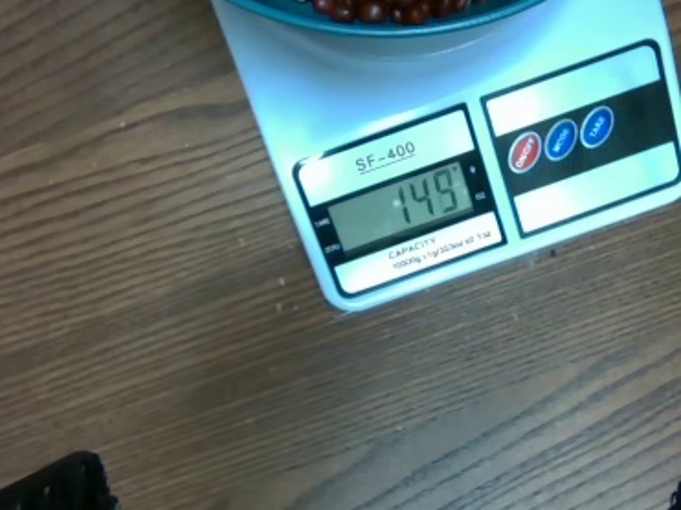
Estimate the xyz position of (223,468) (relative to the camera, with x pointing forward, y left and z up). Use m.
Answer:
(0.263, 0.051, -0.093)

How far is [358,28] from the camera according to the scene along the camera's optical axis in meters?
0.152

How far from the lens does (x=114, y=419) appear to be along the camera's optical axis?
263 mm

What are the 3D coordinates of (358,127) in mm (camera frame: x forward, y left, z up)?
(220, -7, 46)

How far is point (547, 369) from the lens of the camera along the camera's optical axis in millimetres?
248

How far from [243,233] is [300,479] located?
0.360 ft

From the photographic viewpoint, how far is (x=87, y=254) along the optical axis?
0.838ft

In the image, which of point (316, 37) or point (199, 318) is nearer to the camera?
point (316, 37)

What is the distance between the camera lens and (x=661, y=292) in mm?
240

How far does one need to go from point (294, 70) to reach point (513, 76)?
0.079 m

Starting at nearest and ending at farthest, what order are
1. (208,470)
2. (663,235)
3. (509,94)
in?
1. (509,94)
2. (663,235)
3. (208,470)

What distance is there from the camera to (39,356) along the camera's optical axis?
0.262 m

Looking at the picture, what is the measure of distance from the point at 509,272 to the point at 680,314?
7.7cm

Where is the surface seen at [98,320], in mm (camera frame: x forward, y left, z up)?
(258, 100, -27)

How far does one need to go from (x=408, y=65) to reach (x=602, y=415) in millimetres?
169

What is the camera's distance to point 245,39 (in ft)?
0.717

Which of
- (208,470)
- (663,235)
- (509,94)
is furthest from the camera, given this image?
(208,470)

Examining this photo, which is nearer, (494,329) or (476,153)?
(476,153)

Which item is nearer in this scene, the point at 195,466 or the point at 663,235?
the point at 663,235

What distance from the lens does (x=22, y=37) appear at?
24.7 cm

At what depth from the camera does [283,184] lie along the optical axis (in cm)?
22.6

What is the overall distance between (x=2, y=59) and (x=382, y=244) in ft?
0.541

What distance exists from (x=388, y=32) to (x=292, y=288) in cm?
12.7
